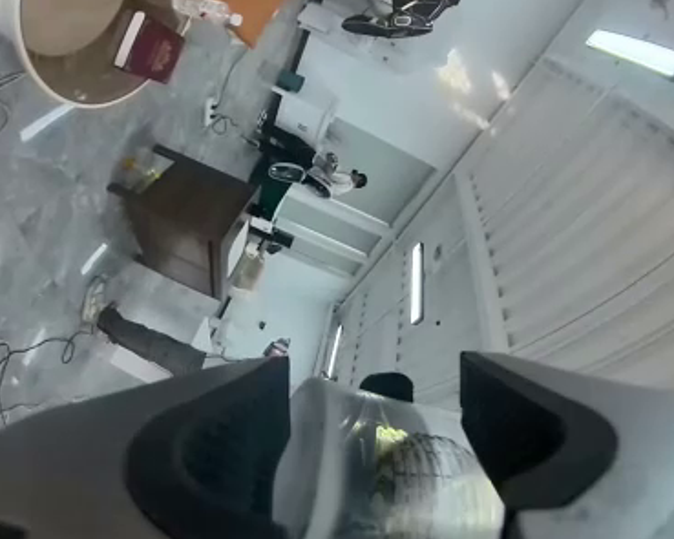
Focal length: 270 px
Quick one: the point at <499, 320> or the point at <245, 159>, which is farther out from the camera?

The point at <245, 159>

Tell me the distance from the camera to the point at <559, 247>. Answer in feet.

5.9 feet

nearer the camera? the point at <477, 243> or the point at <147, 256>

The point at <147, 256>

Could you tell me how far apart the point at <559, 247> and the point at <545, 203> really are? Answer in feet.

1.7 feet

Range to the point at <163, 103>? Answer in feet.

4.5 feet

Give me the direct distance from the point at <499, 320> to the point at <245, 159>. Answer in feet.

11.3 feet

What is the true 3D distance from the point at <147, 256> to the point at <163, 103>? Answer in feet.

3.4 feet

